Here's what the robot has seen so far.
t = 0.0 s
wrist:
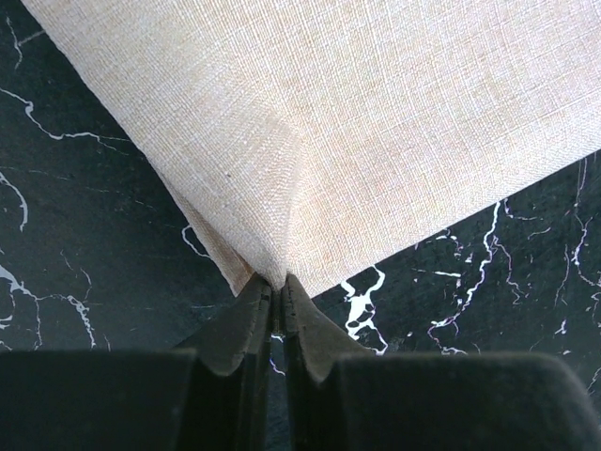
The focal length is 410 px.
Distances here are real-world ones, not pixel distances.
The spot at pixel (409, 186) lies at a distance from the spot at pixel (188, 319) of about eleven centimetres.
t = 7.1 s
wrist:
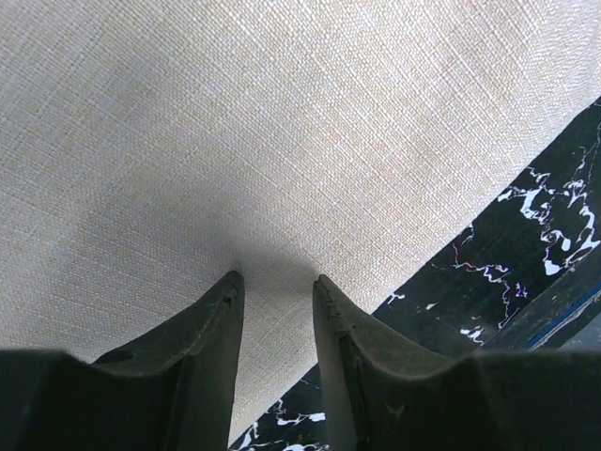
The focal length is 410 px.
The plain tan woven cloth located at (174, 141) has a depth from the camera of eleven centimetres.
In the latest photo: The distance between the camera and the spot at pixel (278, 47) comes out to ten centimetres.
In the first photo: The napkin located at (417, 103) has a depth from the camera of fifteen centimetres.
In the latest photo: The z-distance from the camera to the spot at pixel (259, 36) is ten centimetres.
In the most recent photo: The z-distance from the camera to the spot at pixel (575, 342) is thirty-nine centimetres.
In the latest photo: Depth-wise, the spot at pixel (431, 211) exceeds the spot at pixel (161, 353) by nine centimetres.
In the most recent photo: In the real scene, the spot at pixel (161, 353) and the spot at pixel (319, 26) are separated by nine centimetres, point to point.
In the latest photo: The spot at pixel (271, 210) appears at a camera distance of thirteen centimetres.
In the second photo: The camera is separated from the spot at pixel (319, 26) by ten centimetres.
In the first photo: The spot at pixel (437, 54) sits fourteen centimetres from the camera.
